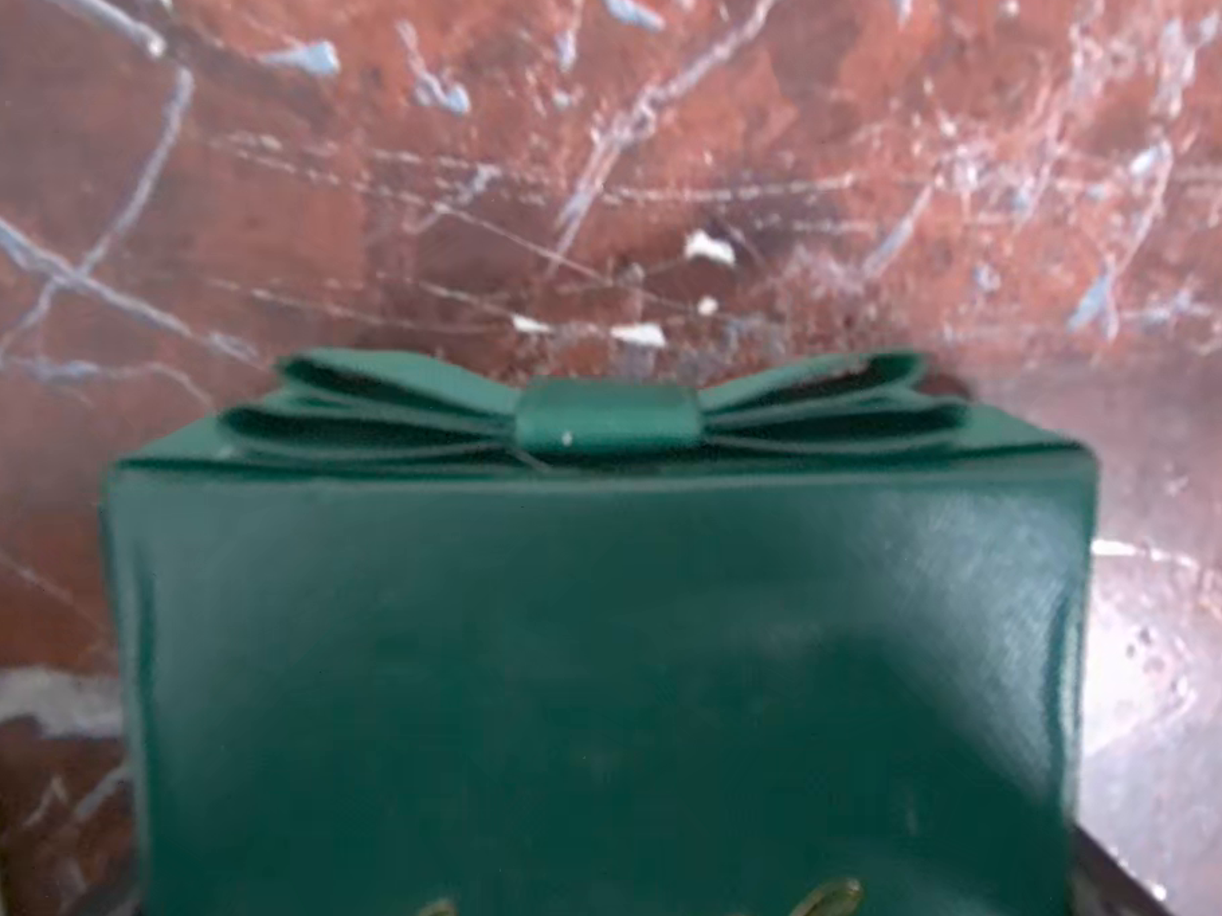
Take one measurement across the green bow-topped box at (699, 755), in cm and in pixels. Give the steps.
True span: about 8.0 cm
Edge pixels: (130, 755), (1072, 755)
Span in the image = 1072 - 130 = 942 px
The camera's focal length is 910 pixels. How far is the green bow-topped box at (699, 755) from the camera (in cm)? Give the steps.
Depth = focal length * true span / span in the image = 910 * 8.0 / 942 = 7.7 cm
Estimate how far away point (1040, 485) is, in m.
0.076
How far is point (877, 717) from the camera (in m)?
0.077
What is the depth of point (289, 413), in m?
0.077
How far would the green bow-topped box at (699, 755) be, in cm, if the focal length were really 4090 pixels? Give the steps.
Depth = focal length * true span / span in the image = 4090 * 8.0 / 942 = 34.7 cm
